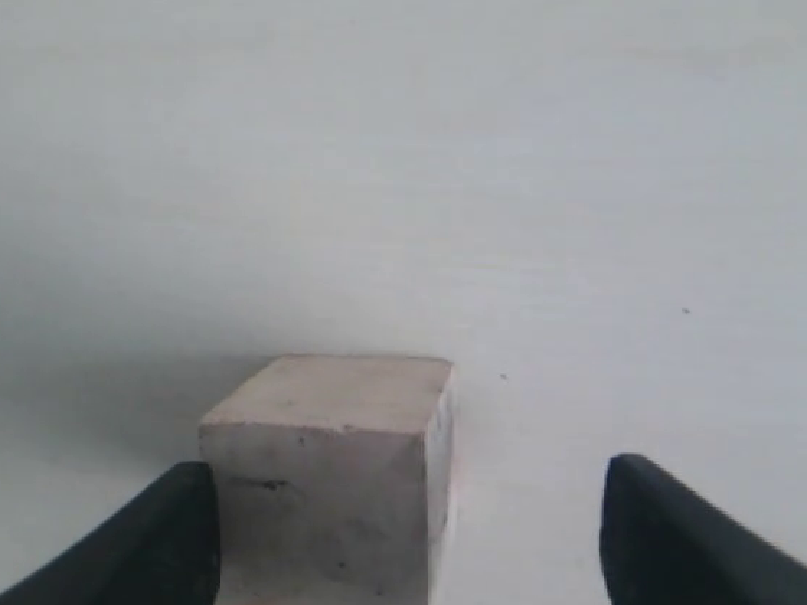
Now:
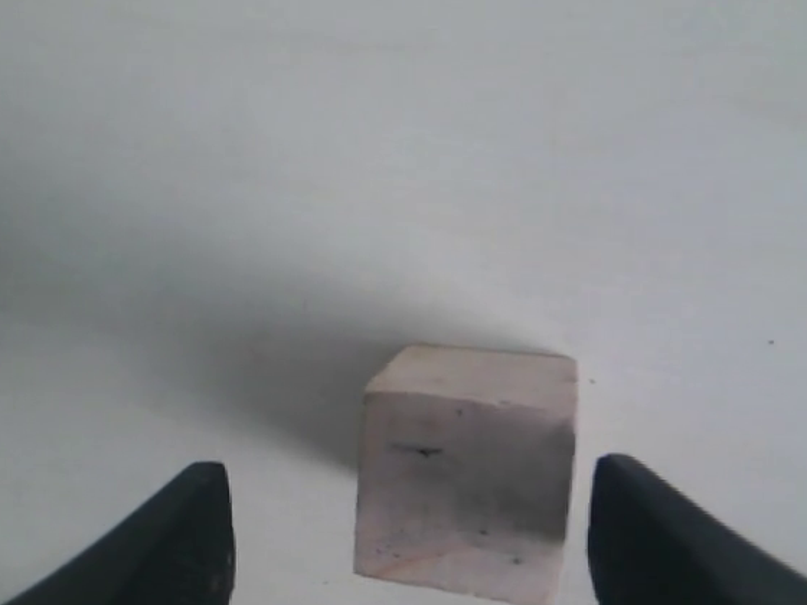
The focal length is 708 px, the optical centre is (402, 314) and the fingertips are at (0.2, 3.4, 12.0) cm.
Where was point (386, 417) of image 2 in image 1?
[225, 450]
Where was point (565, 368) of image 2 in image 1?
[436, 374]
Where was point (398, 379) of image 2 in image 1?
[243, 405]
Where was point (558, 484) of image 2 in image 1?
[412, 511]
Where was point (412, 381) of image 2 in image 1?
[259, 405]
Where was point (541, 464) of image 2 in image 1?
[392, 491]
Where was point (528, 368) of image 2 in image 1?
[395, 377]
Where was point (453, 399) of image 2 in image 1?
[292, 427]
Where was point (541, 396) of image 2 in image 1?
[395, 415]
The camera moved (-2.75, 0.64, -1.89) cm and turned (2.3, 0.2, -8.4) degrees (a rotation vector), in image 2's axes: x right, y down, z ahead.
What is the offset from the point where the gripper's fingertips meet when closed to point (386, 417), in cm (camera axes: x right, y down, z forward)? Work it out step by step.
Same point in image 1: (225, 450)
Lens distortion: small
With the camera's turn undone = (225, 450) rotated by (-2.3, -0.2, 8.4) degrees = (201, 452)
Disparity in x = 201 - 386 = -185 px
Pixels from centre = 201 - 402 = -201 px
Depth = (focal length * move right - pixels from centre * move ahead) / disparity = (708 * (-2.75) - (-201) * (-1.89)) / (-185) = (-1947 - 379.89) / (-185) = -2326.89 / (-185) = 12.6 cm
Right of the camera = (x - centre x) * depth / focal length = (386 - 402) * 12.6 / 708 = -0.3 cm
Down from the camera = (y - centre y) * depth / focal length = (417 - 314) * 12.6 / 708 = 1.8 cm
Offset = (right, down, depth) - fingertips = (-0.3, 1.8, 12.6) - (0.2, 3.4, 12.0) = (-0.5, -1.6, 0.6) cm
Between the fingers? maybe
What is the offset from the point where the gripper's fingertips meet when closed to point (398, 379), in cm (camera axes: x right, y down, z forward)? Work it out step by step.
Same point in image 1: (243, 405)
Lens distortion: small
With the camera's turn undone = (243, 405) rotated by (-2.3, -0.2, 8.4) degrees = (226, 409)
Disparity in x = 226 - 398 = -172 px
Pixels from centre = 226 - 402 = -176 px
Depth = (focal length * move right - pixels from centre * move ahead) / disparity = (708 * (-2.75) - (-176) * (-1.89)) / (-172) = (-1947 - 332.64) / (-172) = -2279.64 / (-172) = 13.3 cm
Right of the camera = (x - centre x) * depth / focal length = (398 - 402) * 13.3 / 708 = -0.1 cm
Down from the camera = (y - centre y) * depth / focal length = (379 - 314) * 13.3 / 708 = 1.2 cm
Offset = (right, down, depth) - fingertips = (-0.1, 1.2, 13.3) - (0.2, 3.4, 12.0) = (-0.3, -2.2, 1.3) cm
Between the fingers? no
